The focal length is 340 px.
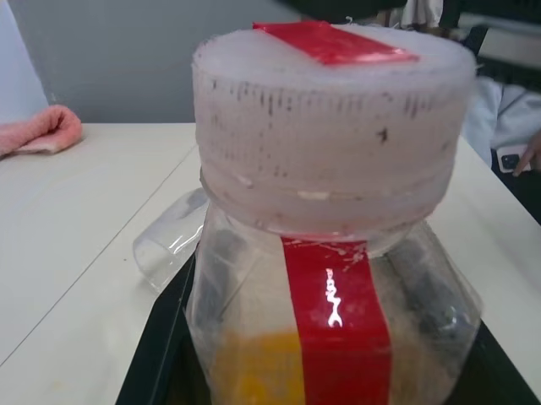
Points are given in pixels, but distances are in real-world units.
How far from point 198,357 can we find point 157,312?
12 millimetres

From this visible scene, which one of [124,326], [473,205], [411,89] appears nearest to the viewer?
[411,89]

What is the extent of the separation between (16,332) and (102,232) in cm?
12.2

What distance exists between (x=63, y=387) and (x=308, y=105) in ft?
0.762

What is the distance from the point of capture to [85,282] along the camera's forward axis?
0.277 m

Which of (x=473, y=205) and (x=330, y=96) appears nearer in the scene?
(x=330, y=96)

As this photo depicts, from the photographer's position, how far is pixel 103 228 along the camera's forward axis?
1.133 feet

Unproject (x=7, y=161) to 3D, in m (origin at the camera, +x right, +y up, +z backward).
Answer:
(-0.433, 0.069, -0.528)

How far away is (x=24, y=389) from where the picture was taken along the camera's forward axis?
0.200m

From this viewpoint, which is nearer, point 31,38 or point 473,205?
point 473,205

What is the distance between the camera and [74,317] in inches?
9.68

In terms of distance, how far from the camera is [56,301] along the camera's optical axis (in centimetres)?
26.1

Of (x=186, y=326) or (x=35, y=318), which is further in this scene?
(x=35, y=318)

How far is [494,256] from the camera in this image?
276mm

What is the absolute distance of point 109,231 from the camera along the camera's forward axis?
1.116 ft

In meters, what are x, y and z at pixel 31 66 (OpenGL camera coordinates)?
(-0.526, 0.302, -0.708)

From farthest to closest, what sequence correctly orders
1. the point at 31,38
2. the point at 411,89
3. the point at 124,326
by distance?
the point at 31,38 > the point at 124,326 > the point at 411,89

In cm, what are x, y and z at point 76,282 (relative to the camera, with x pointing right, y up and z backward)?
(-16.7, -6.7, -27.8)

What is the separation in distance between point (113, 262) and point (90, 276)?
0.021m

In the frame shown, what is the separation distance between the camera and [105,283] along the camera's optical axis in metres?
0.276

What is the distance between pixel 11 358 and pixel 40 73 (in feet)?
2.375

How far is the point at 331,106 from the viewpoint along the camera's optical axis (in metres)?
0.066

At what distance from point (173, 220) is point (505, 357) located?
22.3 cm
